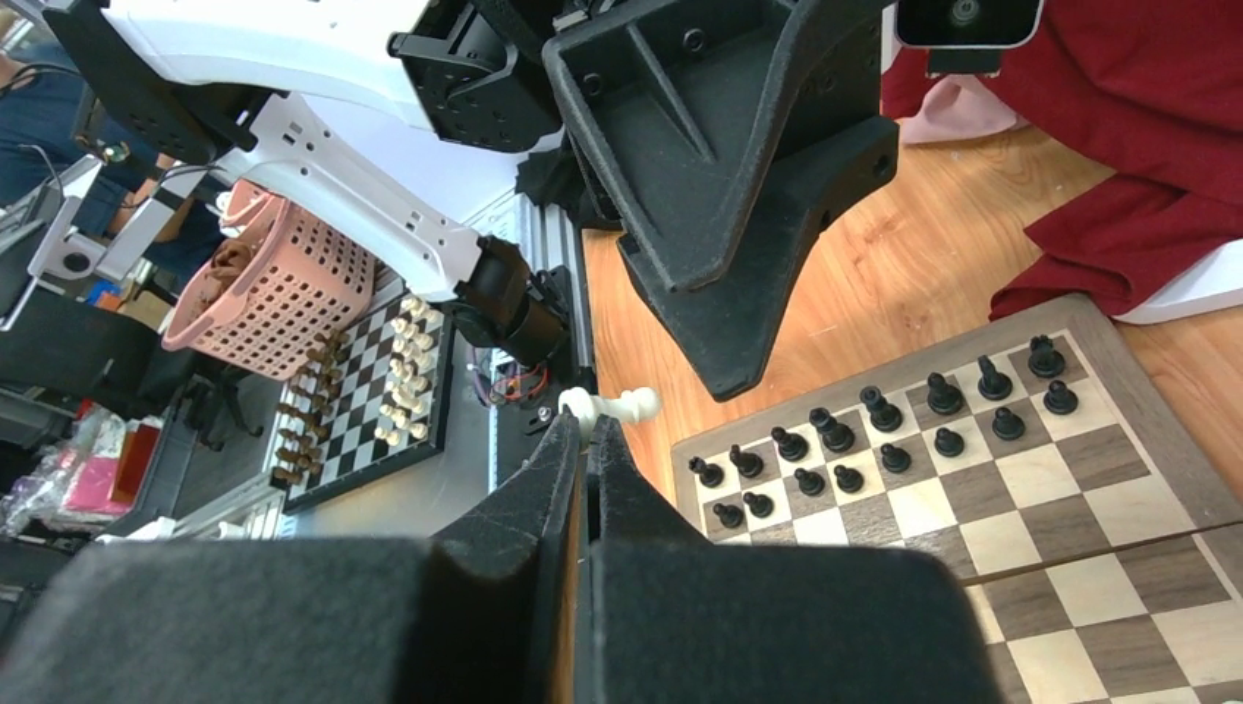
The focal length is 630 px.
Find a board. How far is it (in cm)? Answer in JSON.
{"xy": [1103, 484], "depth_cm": 31.9}
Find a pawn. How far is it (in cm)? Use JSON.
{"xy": [757, 502], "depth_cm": 41.3}
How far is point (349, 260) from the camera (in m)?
0.952
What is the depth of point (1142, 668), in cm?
28.0
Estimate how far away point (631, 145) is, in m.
0.158
